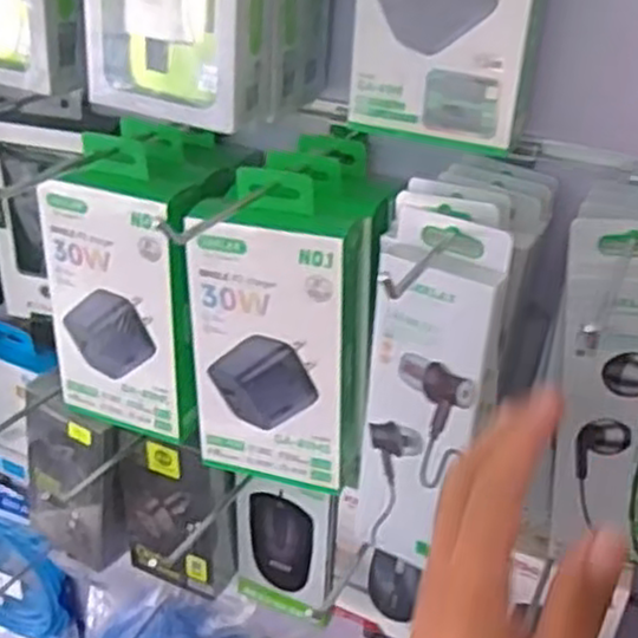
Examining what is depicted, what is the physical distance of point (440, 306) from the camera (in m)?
0.407

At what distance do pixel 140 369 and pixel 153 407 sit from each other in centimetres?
2.7

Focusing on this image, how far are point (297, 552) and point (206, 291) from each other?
260 millimetres

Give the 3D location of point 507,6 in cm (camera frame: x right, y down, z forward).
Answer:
(9.0, -14.9, 40.9)

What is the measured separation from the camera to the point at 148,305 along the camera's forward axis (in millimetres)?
508

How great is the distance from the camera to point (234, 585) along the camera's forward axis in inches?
28.37

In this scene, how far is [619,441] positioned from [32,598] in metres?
0.683

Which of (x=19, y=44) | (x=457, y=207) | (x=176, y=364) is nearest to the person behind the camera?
(x=457, y=207)

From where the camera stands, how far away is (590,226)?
16.58 inches

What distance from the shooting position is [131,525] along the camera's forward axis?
0.661 meters

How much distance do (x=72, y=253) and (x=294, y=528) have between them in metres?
0.265

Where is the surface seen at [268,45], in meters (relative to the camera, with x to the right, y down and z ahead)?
(-0.025, -0.138, 0.433)

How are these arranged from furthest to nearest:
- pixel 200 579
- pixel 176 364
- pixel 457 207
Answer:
pixel 200 579 → pixel 176 364 → pixel 457 207

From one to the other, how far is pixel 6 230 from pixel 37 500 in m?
0.215

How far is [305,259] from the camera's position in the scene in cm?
44.5

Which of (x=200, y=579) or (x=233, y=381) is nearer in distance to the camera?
(x=233, y=381)

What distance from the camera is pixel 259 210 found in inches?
17.62

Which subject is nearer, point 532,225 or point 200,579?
point 532,225

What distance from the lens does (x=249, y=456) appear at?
1.715 feet

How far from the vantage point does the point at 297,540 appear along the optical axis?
2.109ft

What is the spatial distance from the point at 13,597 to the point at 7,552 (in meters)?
0.055

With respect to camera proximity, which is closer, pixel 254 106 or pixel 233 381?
pixel 254 106

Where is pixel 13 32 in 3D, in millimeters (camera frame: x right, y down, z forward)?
(-165, -155, 465)
